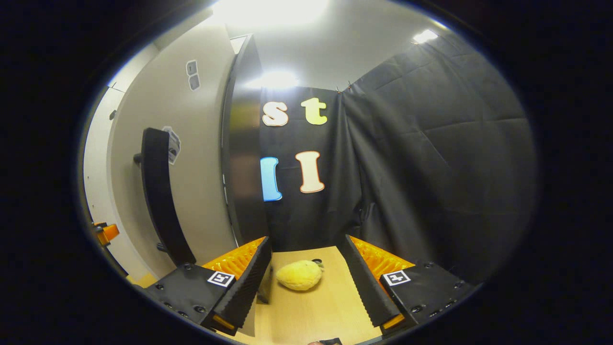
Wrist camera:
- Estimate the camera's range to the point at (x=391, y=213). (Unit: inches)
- 28.1 inches.
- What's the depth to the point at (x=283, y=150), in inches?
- 40.5 inches.
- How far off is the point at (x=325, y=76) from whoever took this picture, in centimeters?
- 129.5 centimeters.
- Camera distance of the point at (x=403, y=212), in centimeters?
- 64.6 centimeters.
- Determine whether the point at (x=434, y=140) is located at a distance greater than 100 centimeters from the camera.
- No.
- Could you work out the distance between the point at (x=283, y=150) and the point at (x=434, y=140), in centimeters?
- 90.5 centimeters.
